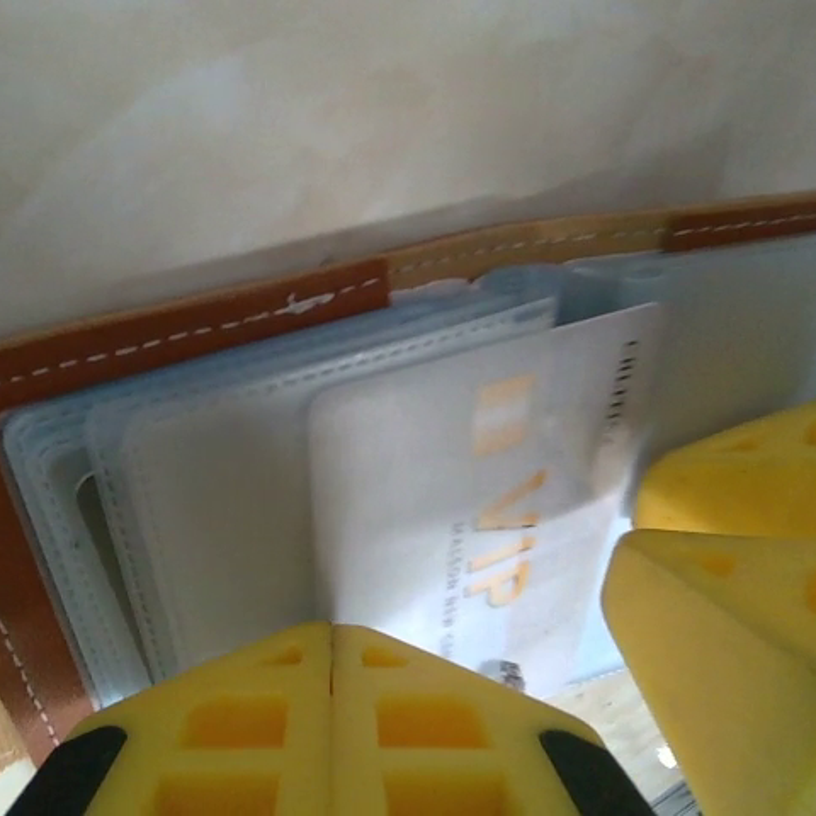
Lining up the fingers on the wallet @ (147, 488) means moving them 2.1 cm to the left and 3.2 cm up.
